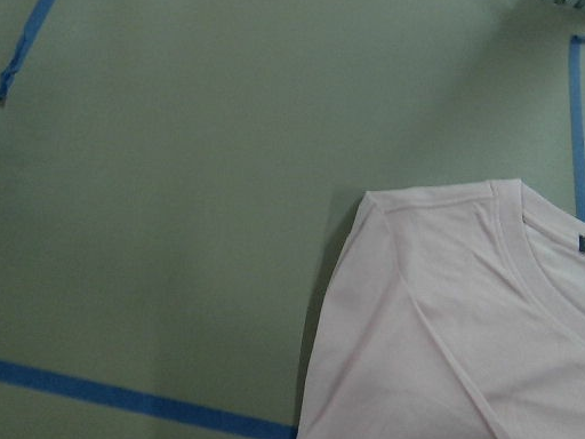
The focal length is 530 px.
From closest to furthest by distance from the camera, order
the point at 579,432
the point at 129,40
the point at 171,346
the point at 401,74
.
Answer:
the point at 171,346 → the point at 579,432 → the point at 129,40 → the point at 401,74

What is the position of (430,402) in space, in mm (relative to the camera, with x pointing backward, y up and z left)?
(-301, -103, -78)

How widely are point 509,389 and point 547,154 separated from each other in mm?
178

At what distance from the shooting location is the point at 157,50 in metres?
0.366

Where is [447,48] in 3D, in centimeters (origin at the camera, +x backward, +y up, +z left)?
(-41.6, 13.4, -12.1)

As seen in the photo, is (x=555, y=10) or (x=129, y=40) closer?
(x=129, y=40)

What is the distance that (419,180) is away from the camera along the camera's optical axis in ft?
1.191

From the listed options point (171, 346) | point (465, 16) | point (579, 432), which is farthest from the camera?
point (465, 16)

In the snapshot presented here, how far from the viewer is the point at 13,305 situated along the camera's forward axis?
28.3 centimetres

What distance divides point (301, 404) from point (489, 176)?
0.674 ft

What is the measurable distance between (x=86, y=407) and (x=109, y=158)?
0.477ft

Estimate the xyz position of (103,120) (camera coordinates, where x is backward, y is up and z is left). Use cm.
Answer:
(-33.7, 6.3, 12.0)

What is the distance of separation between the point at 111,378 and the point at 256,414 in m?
0.078

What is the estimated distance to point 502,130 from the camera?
39.3cm

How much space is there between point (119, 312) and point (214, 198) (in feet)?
0.289

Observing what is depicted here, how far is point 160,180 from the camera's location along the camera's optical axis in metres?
0.328

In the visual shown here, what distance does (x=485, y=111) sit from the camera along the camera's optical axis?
0.398 meters

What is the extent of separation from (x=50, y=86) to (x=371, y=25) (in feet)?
0.778

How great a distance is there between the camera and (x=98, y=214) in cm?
31.2

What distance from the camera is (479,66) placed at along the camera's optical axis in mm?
414

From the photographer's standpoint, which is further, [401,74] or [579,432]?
[401,74]

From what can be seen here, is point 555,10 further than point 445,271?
Yes

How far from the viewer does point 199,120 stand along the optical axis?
35.0cm
